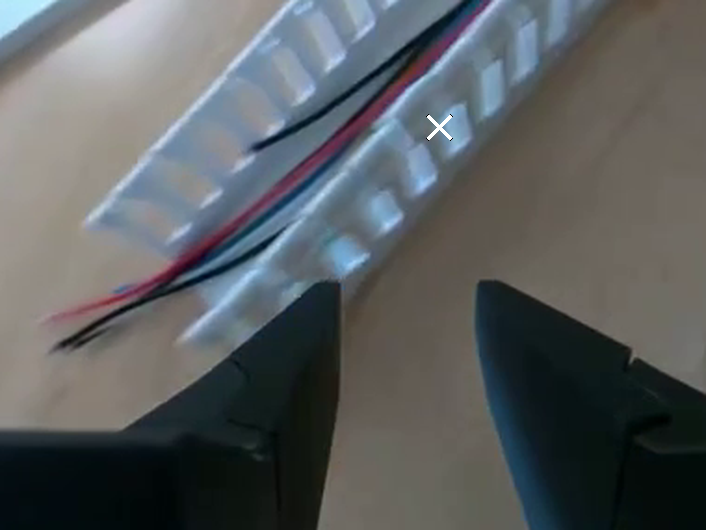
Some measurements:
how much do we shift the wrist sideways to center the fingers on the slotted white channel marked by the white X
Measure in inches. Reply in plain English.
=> For the slotted white channel marked by the white X: 0.5in right.
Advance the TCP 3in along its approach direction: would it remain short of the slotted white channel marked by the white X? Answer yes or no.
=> No
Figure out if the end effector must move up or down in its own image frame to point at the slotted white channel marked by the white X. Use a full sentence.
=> It has to go up to point at the slotted white channel marked by the white X.
